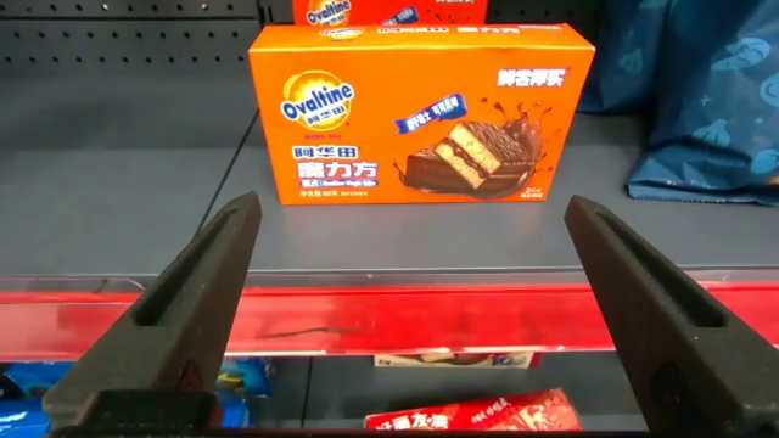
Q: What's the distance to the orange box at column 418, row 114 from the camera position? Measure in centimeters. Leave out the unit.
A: 23.4
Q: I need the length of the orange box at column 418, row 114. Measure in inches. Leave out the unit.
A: 7.2
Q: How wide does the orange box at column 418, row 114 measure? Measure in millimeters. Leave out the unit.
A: 109
